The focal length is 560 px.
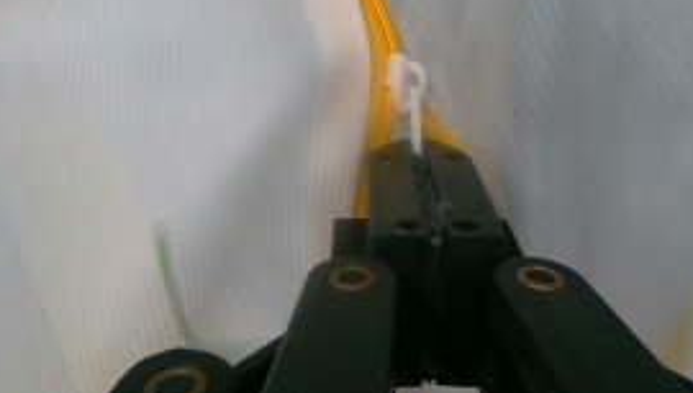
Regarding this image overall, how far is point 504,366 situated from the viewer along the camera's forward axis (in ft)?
0.24

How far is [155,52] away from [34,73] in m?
0.04

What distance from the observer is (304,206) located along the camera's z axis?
0.460 feet

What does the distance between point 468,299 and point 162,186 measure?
98 millimetres

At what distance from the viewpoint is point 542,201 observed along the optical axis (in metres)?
0.16

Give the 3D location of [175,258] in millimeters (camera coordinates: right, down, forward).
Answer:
(-43, 15, 143)

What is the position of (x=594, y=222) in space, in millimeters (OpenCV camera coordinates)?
(72, 7, 161)

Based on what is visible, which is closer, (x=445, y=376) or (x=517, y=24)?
(x=445, y=376)

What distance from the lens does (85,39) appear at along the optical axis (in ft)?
0.54

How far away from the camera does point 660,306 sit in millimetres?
154

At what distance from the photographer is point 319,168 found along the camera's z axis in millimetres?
141

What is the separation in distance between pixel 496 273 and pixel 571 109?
0.356 feet

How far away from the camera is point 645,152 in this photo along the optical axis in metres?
0.16

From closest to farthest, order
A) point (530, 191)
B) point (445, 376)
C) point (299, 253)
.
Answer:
point (445, 376) → point (299, 253) → point (530, 191)

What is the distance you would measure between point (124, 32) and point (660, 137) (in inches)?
6.37

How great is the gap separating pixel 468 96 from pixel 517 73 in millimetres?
16

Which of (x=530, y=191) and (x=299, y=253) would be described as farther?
(x=530, y=191)

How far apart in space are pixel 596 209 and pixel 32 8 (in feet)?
0.60

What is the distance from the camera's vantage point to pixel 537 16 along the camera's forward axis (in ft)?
0.55

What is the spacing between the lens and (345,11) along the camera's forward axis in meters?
0.15

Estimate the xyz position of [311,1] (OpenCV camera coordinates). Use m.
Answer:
(-0.009, -0.054, 0.152)

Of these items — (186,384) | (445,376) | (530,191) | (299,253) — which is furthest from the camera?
(530,191)

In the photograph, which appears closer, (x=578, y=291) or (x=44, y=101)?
(x=578, y=291)
